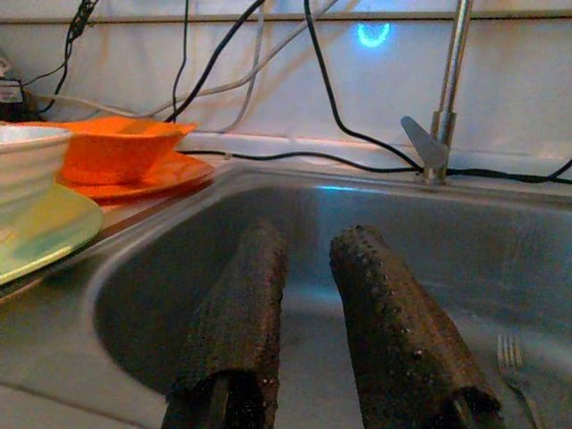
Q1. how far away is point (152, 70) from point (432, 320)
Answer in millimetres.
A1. Approx. 605 millimeters.

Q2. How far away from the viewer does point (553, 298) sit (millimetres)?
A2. Approx. 398 millimeters.

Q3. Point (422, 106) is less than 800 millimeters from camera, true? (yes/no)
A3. Yes.

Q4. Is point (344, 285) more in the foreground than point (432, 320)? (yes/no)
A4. No.

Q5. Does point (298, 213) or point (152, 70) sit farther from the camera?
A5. Point (152, 70).

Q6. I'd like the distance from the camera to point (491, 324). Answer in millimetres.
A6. Approx. 432 millimeters.

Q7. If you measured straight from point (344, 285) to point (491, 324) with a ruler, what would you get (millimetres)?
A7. Approx. 430 millimeters.

